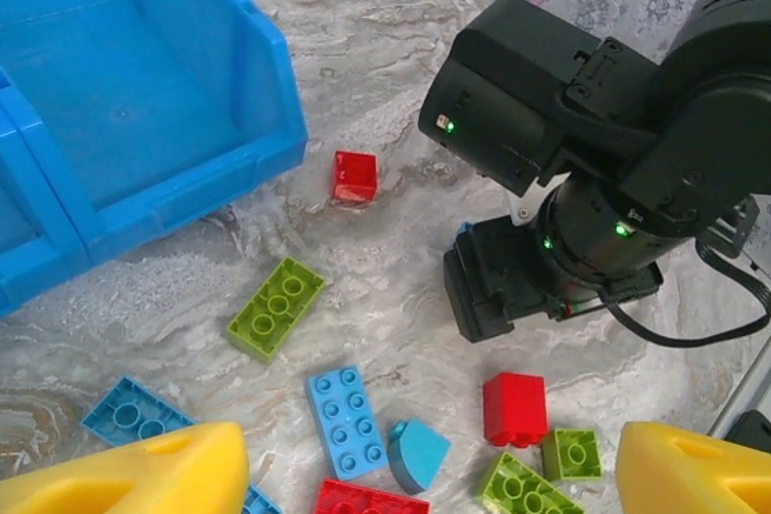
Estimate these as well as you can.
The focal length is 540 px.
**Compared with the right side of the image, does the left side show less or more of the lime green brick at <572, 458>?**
less

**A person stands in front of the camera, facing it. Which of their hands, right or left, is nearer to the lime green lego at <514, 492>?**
left

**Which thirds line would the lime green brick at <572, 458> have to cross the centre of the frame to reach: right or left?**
left

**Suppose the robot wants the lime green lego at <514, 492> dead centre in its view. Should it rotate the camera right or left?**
right

